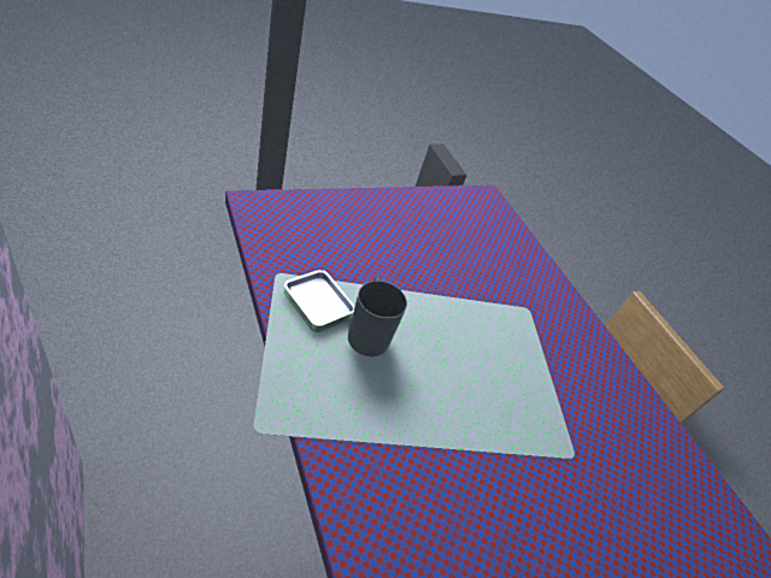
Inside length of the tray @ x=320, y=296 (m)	0.095
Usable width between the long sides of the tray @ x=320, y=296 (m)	0.073
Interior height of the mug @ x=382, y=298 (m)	0.087
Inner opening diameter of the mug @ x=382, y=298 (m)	0.069
